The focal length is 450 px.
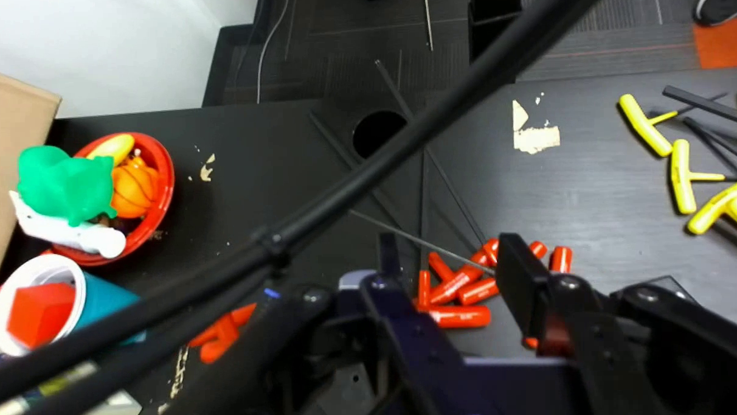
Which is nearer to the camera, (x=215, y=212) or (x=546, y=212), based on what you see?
(x=546, y=212)

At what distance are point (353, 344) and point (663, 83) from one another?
53.2 centimetres

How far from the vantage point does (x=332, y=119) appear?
58.1 cm

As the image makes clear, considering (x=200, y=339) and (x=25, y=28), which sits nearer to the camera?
(x=200, y=339)

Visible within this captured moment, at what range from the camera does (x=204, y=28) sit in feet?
5.060

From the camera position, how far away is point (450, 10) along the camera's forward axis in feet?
5.053

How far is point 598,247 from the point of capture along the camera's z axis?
1.494 feet

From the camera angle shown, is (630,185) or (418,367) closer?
(418,367)

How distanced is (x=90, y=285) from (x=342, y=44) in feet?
4.394

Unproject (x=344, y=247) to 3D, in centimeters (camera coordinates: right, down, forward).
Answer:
(-2.8, 4.6, 51.0)

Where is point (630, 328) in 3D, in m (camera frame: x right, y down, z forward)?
(0.068, 0.031, 0.116)

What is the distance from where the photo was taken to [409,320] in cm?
10.1

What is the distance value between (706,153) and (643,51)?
104.3 centimetres

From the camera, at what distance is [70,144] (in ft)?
2.174

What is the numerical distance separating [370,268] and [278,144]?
210 millimetres

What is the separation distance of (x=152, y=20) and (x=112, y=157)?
3.269ft

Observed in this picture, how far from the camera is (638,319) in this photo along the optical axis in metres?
0.116

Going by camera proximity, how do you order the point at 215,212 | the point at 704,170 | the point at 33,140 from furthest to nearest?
the point at 33,140 → the point at 215,212 → the point at 704,170

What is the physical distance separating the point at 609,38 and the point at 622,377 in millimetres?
1535

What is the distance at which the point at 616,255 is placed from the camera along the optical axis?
44.9 centimetres

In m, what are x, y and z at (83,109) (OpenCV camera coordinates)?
(-0.685, -0.236, 1.068)

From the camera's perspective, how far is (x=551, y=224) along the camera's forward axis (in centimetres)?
47.2

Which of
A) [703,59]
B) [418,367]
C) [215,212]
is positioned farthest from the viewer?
[703,59]
